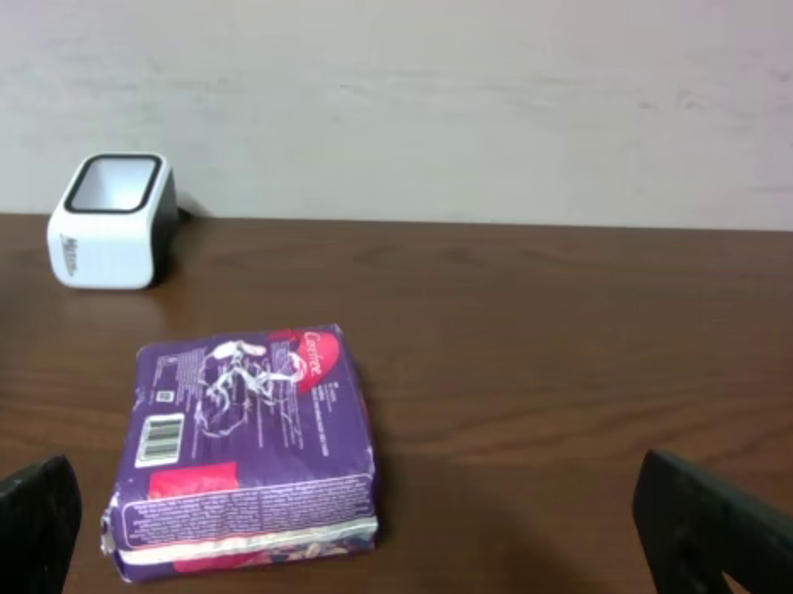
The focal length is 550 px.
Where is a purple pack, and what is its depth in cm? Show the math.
Position in the image: (245, 477)
Edge pixels: (120, 466), (368, 433)
Size in the image = √((368 − 120)² + (466 − 433)²) = 250 px
Real size ≈ 10.6 cm
Distance = focal length × real size / size in the image = 550 × 10.6 / 250 = 23.3 cm
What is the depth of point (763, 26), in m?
0.49
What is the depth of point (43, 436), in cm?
32.8
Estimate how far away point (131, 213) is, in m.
0.45
